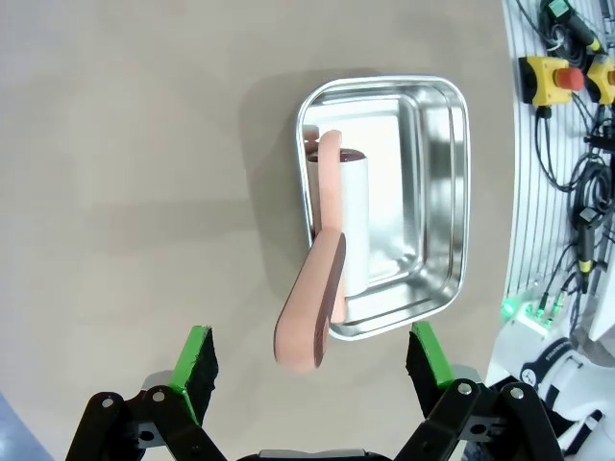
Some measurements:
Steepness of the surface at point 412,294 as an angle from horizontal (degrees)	83
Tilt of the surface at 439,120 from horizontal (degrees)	87
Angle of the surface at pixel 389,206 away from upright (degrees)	89
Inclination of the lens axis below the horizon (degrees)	66
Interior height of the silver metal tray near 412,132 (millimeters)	56
